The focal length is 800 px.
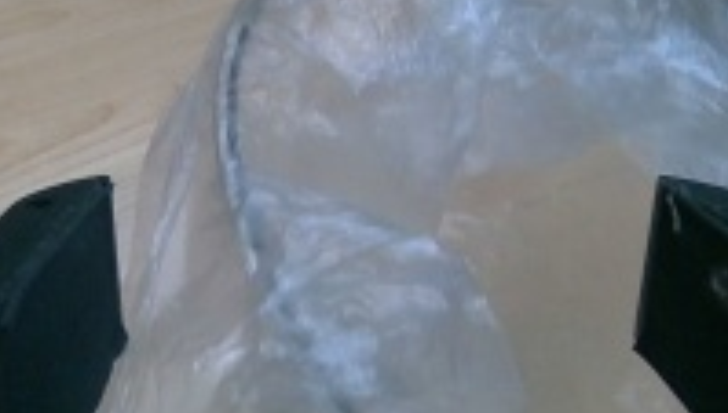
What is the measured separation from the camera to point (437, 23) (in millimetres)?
146

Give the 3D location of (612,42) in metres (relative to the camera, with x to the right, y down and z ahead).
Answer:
(0.048, -0.032, 0.158)

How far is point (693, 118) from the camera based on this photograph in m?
0.161

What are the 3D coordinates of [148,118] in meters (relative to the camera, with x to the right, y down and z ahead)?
(-0.089, -0.036, 0.321)

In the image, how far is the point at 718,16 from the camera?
0.165 meters

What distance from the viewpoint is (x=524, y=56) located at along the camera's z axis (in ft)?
0.499

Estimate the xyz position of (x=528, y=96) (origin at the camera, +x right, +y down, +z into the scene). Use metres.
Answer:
(0.031, -0.021, 0.154)

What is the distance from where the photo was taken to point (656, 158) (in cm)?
16.2

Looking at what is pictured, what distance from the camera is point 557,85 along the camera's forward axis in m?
0.155

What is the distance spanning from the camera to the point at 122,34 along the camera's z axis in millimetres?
345

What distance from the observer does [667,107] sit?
0.160 meters

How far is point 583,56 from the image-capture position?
0.511 ft
